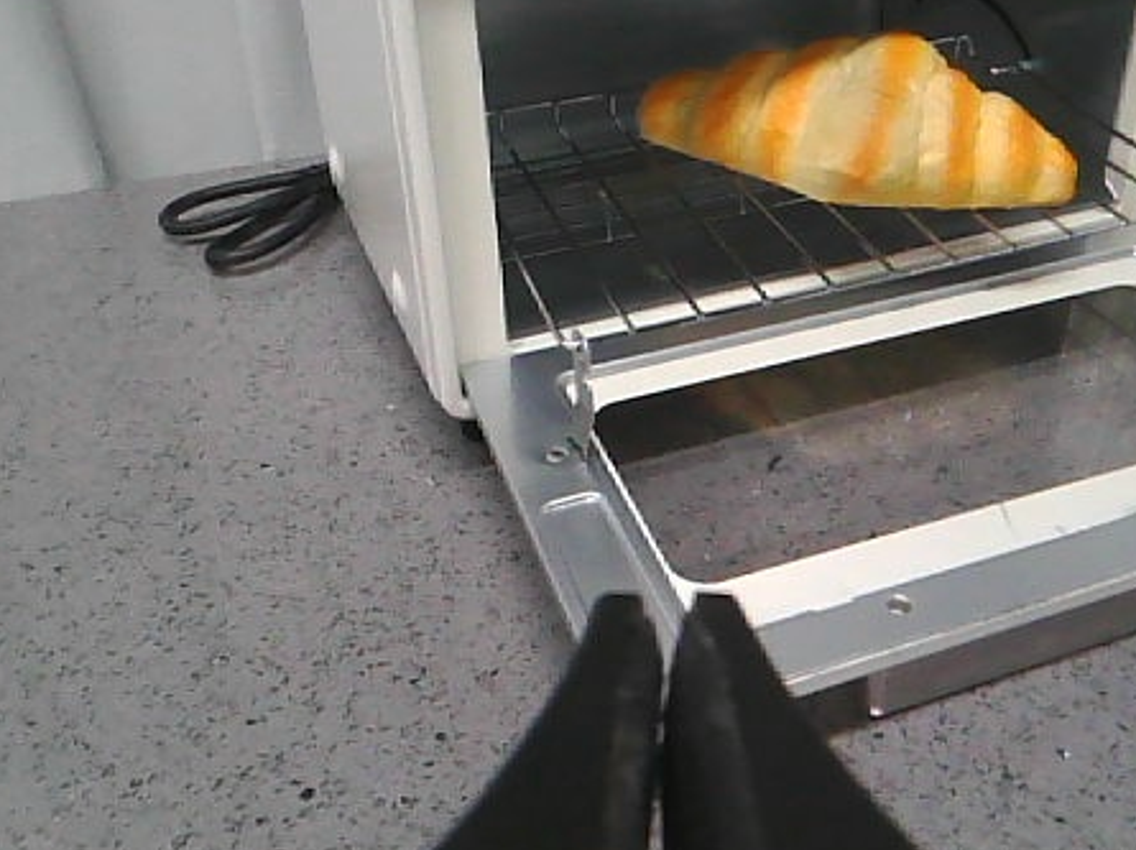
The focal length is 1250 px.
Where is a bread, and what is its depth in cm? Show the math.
Pixel: (843, 121)
Endpoints: (639, 110), (1039, 125)
Apparent size = √((1039 - 639)² + (125 - 110)²) = 400 px
True size ≈ 14.3 cm
Distance = focal length · true size / apparent size = 1250 · 14.3 / 400 = 44.7 cm
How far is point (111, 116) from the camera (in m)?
0.629
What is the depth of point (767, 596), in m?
0.338
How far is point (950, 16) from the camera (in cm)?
58.2
